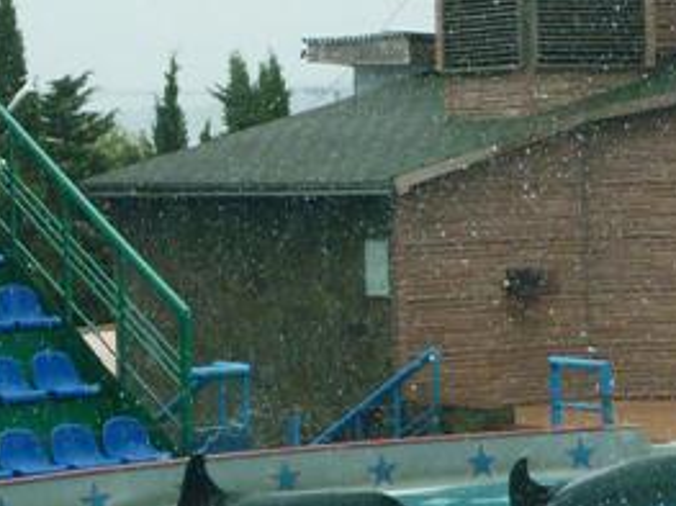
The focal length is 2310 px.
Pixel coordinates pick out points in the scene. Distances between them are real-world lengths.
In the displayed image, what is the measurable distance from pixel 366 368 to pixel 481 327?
4.48 feet

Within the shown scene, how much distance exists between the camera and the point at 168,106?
2163 inches

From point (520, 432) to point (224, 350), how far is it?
8.59 metres

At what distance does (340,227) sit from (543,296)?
2.40 meters

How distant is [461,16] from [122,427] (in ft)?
33.8

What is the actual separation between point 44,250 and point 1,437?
2990cm

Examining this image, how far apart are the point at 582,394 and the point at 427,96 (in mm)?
6028

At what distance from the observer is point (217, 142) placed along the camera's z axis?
1193 inches

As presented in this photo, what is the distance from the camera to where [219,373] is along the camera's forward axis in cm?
2008

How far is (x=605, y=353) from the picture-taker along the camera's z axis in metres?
26.0

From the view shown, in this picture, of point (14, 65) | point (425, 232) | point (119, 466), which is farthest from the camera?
point (14, 65)

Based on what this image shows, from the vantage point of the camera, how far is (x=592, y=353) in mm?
25955

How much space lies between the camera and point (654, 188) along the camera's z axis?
26142 mm

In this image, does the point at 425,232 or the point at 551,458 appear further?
the point at 425,232

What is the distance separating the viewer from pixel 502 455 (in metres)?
19.3

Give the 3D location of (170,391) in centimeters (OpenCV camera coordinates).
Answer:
(-211, 175, 2925)

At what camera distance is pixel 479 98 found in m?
27.8

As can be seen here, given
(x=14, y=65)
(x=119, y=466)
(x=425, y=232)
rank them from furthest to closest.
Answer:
(x=14, y=65)
(x=425, y=232)
(x=119, y=466)

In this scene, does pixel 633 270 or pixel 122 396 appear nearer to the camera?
pixel 122 396

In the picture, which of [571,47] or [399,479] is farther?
[571,47]

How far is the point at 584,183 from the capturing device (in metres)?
26.0

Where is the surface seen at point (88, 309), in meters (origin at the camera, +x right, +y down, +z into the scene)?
(-4.85, 1.10, 45.24)

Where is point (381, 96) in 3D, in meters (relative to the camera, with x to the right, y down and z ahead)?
(0.59, -2.10, 31.06)
